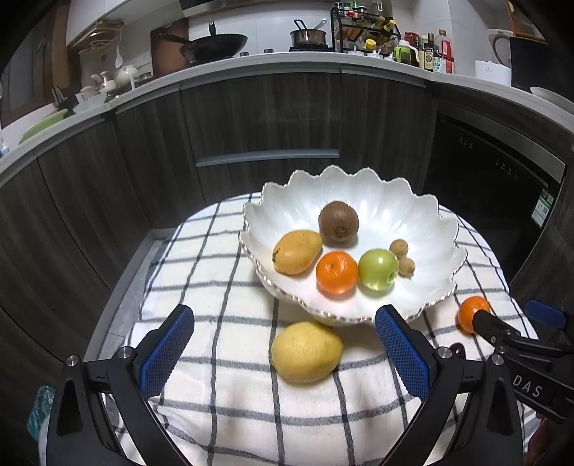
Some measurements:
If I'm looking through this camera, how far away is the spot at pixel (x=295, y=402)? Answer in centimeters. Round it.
Looks like 16 centimeters.
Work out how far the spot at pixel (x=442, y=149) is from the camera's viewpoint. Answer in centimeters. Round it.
63 centimeters or so.
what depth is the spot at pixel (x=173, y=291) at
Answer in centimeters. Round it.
Maybe 26 centimeters.
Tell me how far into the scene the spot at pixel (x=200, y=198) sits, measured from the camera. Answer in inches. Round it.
The spot at pixel (x=200, y=198) sits about 37 inches away.
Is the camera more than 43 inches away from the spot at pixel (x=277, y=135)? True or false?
false
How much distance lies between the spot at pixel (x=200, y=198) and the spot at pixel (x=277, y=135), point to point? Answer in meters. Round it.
I'd say 0.45 meters.
